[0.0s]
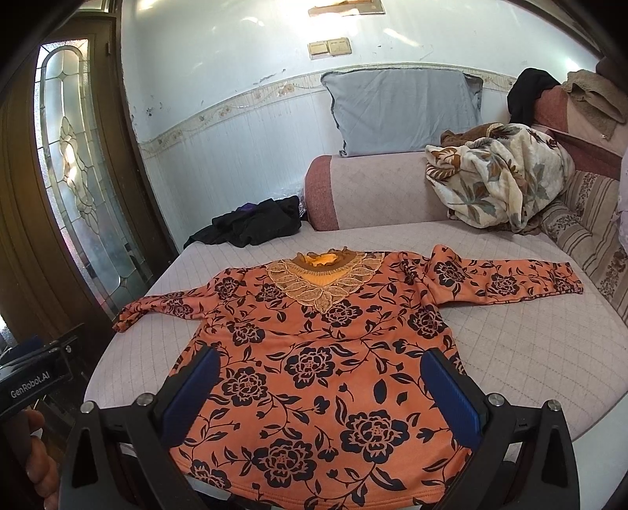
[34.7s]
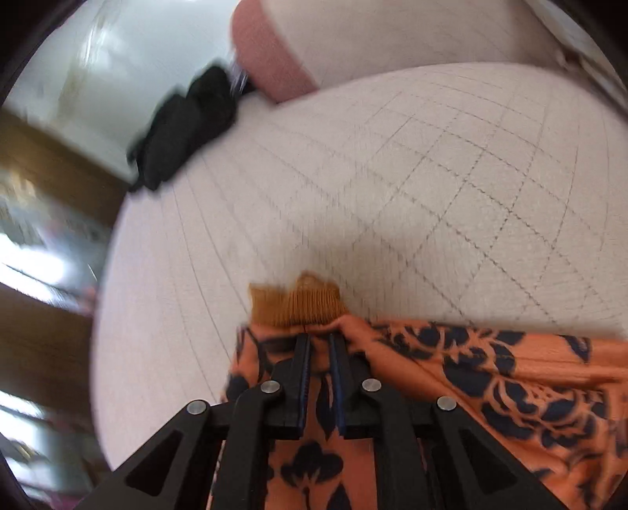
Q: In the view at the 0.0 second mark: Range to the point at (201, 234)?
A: about 881 mm
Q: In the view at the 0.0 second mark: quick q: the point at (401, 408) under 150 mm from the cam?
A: no
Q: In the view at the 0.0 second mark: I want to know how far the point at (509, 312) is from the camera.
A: about 329 mm
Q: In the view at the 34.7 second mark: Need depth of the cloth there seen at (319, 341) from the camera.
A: about 115 mm
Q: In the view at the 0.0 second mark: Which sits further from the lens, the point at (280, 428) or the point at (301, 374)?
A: the point at (301, 374)
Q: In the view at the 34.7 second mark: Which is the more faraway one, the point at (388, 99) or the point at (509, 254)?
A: the point at (388, 99)
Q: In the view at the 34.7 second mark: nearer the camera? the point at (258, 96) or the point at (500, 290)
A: the point at (500, 290)
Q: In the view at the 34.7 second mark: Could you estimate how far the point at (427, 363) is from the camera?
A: about 90 mm
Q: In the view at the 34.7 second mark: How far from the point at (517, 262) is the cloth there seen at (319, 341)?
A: about 110 mm
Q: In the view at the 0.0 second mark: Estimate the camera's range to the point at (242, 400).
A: about 293 mm
